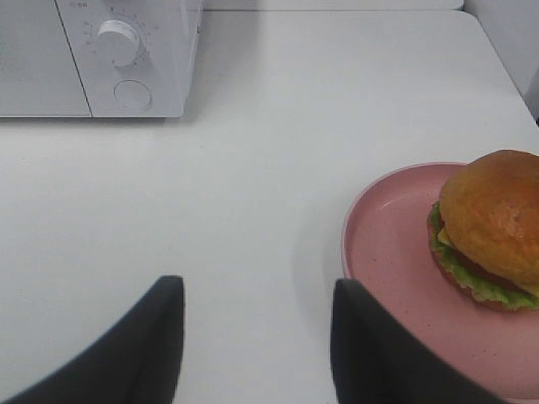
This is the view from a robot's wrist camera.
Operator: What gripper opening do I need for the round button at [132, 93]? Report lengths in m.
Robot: About 0.035 meters.
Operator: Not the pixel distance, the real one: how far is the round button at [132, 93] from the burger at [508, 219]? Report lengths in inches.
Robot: About 13.8 inches.
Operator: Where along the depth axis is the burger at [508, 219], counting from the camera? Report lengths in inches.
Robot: About 13.3 inches.
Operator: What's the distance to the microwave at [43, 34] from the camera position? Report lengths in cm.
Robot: About 45.0 centimeters.
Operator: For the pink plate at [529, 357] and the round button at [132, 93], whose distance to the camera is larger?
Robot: The round button.
